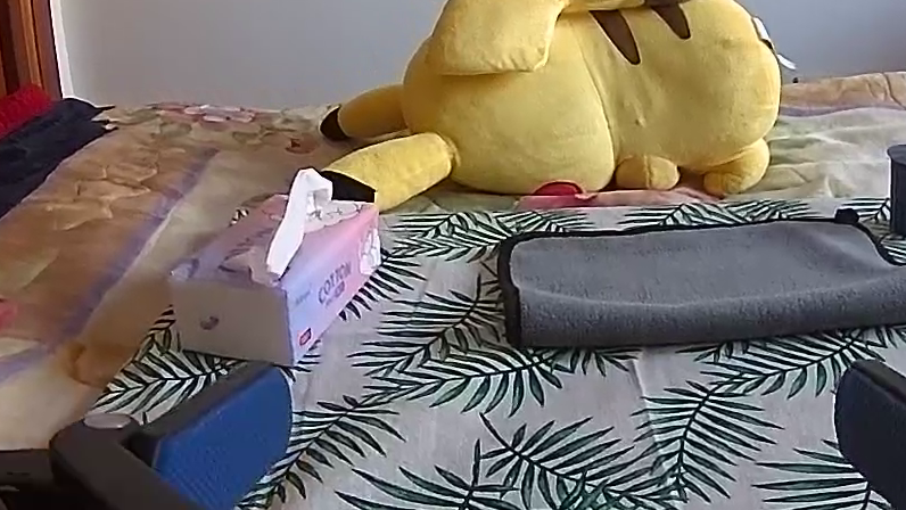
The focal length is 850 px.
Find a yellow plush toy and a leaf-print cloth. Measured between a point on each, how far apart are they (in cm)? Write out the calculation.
Yellow plush toy: pixel (545, 74), depth: about 76.1 cm
Leaf-print cloth: pixel (450, 465), depth: about 38.0 cm
Offset in the image plane: about 22.7 cm
Depth offset = 76.1 - 38.0 = 38.1 cm
Total distance = sqrt(offset in the image plane^2 + depth offset^2) = sqrt(22.7^2 + 38.1^2) = 44.3 cm
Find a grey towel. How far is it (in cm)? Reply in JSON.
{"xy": [760, 279], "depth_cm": 54.2}
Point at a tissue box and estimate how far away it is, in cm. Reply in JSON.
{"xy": [235, 315], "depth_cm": 45.5}
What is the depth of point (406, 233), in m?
0.647
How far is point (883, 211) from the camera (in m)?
0.688
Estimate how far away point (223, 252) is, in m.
0.483
